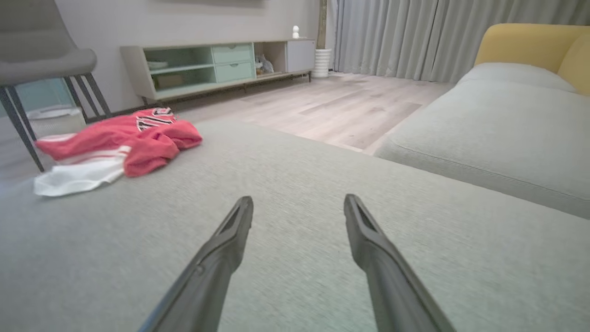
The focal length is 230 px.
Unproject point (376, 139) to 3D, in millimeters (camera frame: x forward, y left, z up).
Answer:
(1377, -494, 270)

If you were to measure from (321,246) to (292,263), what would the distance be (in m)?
0.03

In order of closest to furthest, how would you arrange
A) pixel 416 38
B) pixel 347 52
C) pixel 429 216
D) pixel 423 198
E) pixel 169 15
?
pixel 429 216 → pixel 423 198 → pixel 169 15 → pixel 416 38 → pixel 347 52

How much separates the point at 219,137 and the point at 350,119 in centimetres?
144.6

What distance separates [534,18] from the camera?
2.17 metres

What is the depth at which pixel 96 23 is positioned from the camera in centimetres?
153.5

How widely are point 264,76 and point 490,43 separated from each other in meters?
2.13

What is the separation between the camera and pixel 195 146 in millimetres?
391

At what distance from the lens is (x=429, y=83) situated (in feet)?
9.45

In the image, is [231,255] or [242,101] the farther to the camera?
[242,101]

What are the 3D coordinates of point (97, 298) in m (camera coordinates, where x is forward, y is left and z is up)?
(0.170, 0.154, -0.088)

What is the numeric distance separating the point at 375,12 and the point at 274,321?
3.98 meters

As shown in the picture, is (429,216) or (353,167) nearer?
(429,216)

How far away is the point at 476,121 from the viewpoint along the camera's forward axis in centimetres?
53.5

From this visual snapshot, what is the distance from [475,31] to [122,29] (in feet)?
11.63

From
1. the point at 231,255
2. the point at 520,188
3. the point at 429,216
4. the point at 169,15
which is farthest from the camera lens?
the point at 169,15

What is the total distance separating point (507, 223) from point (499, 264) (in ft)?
0.24

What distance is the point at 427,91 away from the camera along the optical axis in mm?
2469

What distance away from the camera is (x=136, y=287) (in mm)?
175

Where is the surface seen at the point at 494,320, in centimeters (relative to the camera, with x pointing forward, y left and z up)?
(14.0, -12.9, -8.8)

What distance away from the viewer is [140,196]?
0.27 meters

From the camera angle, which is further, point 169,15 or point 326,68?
point 326,68

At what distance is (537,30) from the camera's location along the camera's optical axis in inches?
66.65
